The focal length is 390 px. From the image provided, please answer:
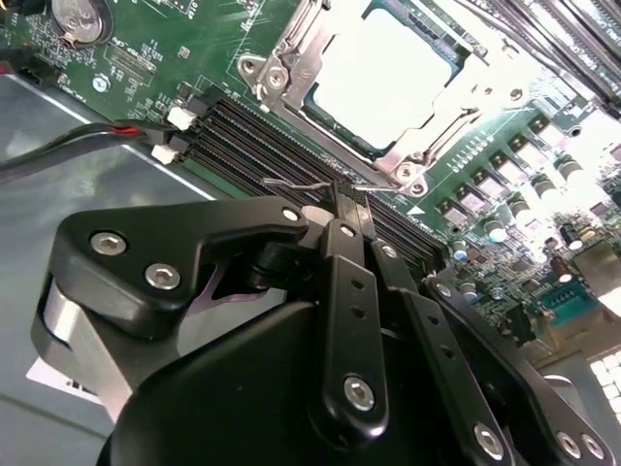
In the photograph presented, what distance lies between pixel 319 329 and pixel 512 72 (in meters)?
0.129

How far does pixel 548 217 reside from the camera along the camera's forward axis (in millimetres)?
183

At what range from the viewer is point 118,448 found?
0.049 m

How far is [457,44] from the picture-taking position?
0.461ft

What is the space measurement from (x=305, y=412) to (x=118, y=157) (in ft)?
0.511

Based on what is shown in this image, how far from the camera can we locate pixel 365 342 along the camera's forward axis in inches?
3.00

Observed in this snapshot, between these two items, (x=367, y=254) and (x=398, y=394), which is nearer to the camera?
(x=398, y=394)

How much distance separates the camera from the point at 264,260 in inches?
4.34

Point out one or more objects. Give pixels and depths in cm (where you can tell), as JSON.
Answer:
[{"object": "thin wire locking lever", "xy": [292, 182]}, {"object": "red-and-black cable", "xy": [116, 131]}, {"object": "silvery cpu cover", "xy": [426, 137], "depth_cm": 16.1}]

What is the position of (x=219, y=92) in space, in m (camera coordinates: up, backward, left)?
(0.059, -0.164, 0.039)

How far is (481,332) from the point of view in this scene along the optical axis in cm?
10.6

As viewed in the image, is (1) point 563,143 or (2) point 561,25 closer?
(2) point 561,25

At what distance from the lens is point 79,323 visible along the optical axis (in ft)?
0.232

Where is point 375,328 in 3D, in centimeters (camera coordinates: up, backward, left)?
(-2.1, -8.2, -1.4)

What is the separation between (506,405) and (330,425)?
0.183ft

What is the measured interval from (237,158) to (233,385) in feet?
0.439

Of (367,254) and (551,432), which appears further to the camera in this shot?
(367,254)

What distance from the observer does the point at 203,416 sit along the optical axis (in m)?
0.056
